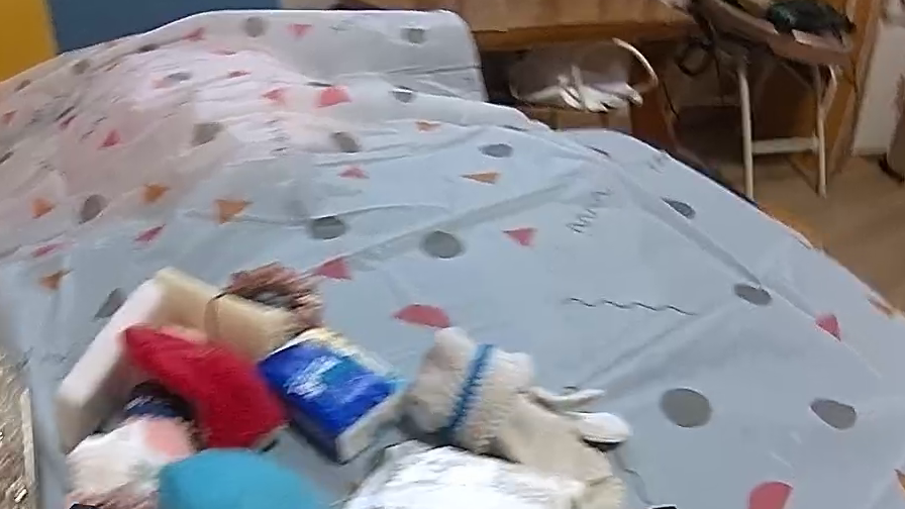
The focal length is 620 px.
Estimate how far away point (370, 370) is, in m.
0.34
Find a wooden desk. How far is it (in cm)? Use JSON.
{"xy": [548, 9], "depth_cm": 95.6}
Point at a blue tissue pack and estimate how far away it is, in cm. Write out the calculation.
Position in the image: (326, 388)
Endpoints: (294, 426), (366, 354)
Span in the image = sqrt((366 - 294)**2 + (426 - 354)**2) = 102 px
Real span ~ 5.6 cm
Distance = focal length * real span / span in the image = 620 * 5.6 / 102 = 34.0 cm
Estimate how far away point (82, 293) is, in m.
0.44
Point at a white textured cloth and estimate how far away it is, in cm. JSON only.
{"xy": [129, 464], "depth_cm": 25.7}
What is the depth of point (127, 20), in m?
0.85
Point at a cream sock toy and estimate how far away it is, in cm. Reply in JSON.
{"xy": [488, 398], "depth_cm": 29.6}
